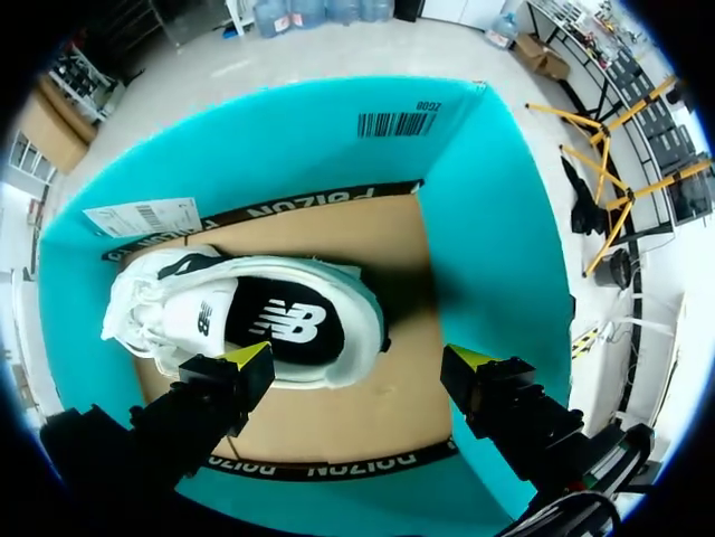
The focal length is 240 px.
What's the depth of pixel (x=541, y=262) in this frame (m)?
0.079 m or so.
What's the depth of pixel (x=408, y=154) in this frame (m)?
0.143 m or so.
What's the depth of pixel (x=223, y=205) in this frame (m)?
0.165 m or so.
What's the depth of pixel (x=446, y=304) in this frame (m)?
0.193 m or so.
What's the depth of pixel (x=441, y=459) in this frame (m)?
0.168 m or so.
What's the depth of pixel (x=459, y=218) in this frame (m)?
0.148 m or so.
